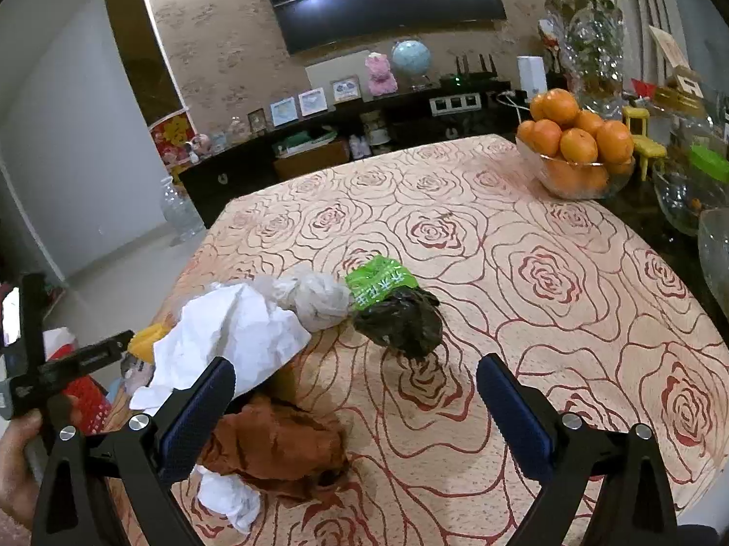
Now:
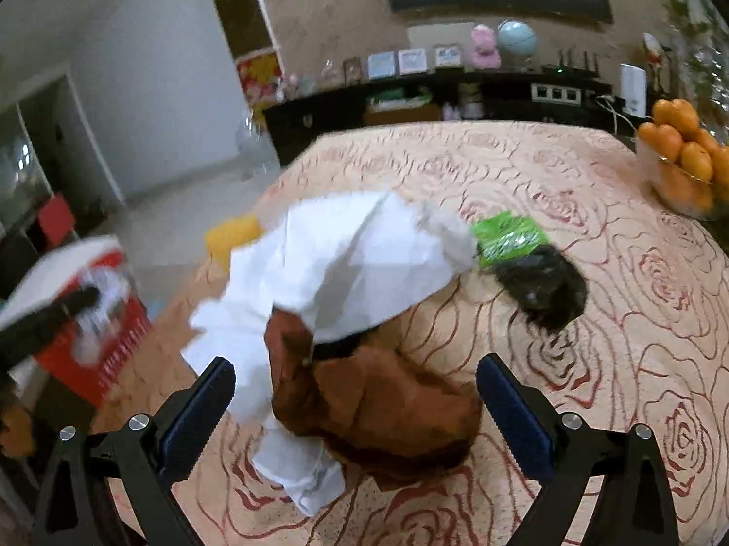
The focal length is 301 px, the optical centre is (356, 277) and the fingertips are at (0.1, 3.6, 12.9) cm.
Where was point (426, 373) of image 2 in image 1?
[300, 417]
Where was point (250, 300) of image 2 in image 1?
[167, 382]
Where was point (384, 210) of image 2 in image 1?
[243, 298]
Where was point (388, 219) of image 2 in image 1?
[247, 305]
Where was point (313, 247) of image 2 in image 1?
[198, 338]
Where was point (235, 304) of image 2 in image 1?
[159, 386]
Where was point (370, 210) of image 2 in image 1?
[231, 302]
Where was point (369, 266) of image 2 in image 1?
[240, 345]
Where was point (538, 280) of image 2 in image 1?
[389, 323]
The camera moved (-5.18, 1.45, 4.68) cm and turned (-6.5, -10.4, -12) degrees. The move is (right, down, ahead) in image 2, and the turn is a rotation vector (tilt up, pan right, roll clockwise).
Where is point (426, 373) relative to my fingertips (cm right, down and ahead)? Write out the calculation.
Same point in image 1: (300, 417)
Lens distortion: too large to triangulate
Estimated depth ≈ 13.5 cm
Right of the camera ≈ 3.4 cm
Down from the camera ≈ 4.6 cm
From the fingertips = (right, down, depth) - fingertips = (3.4, 4.6, 13.5) - (0.1, 3.6, 12.9) = (3.3, 1.0, 0.6) cm
Would the fingertips close on that exact spot? maybe
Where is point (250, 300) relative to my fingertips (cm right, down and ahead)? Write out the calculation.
Same point in image 1: (167, 382)
Lens distortion: too large to triangulate
Estimated depth ≈ 14.8 cm
Right of the camera ≈ -5.4 cm
Down from the camera ≈ 1.2 cm
From the fingertips = (right, down, depth) - fingertips = (-5.4, 1.2, 14.8) - (0.1, 3.6, 12.9) = (-5.5, -2.4, 1.9) cm
Would the fingertips close on that exact spot? no
